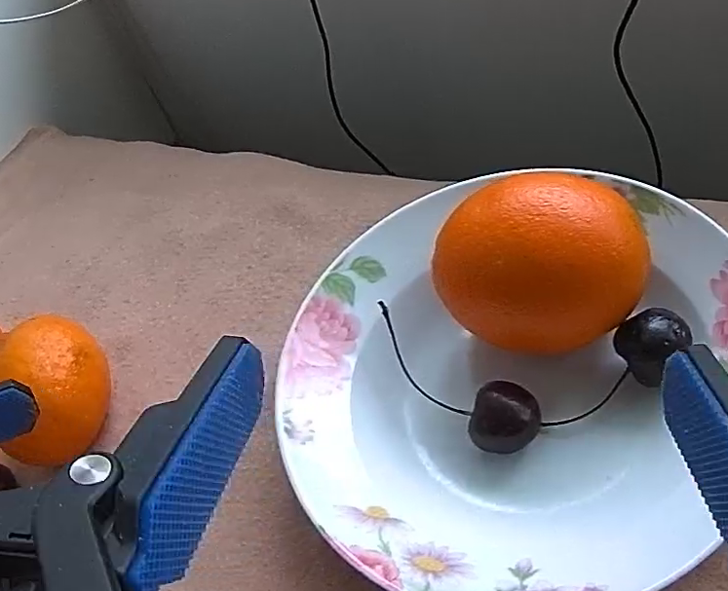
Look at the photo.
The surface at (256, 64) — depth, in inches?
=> 19.0 in.
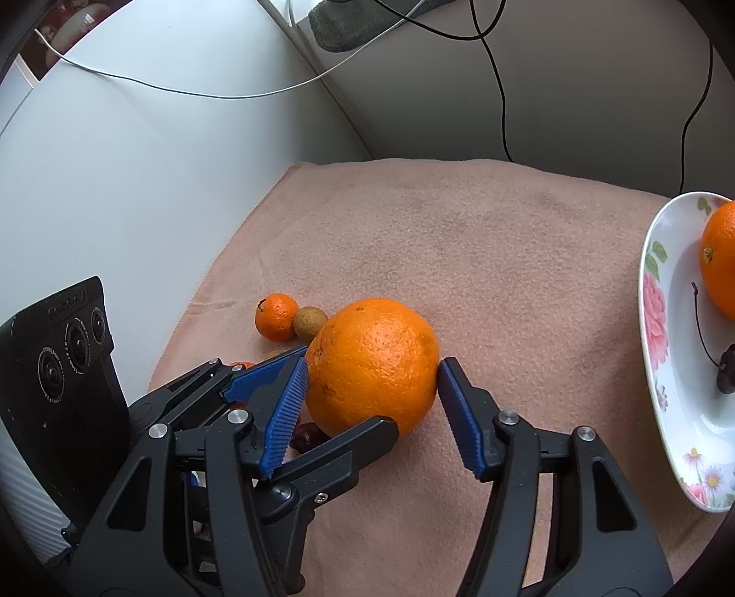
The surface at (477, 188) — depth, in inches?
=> 7.6 in.
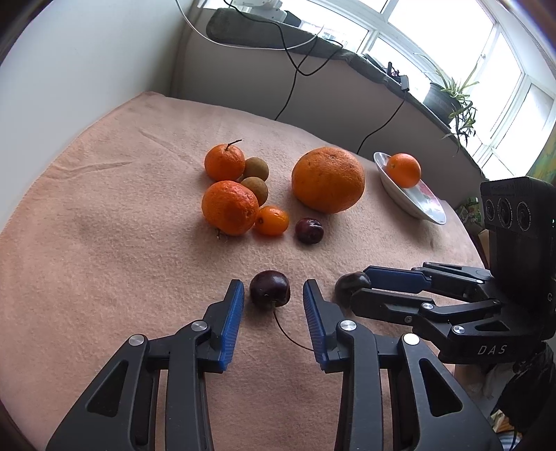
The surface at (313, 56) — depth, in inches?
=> 13.2 in.
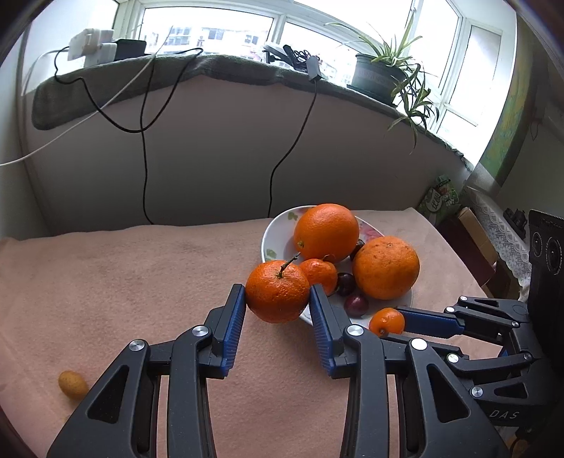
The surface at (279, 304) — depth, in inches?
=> 4.1 in.
